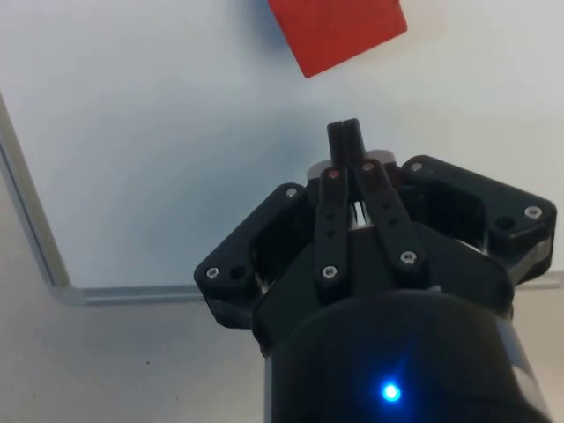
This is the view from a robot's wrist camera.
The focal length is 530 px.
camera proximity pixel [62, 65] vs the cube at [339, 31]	the cube at [339, 31]
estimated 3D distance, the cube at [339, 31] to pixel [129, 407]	40cm
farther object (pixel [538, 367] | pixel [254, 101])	pixel [538, 367]
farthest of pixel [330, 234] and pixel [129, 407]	pixel [129, 407]
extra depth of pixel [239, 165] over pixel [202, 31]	5cm
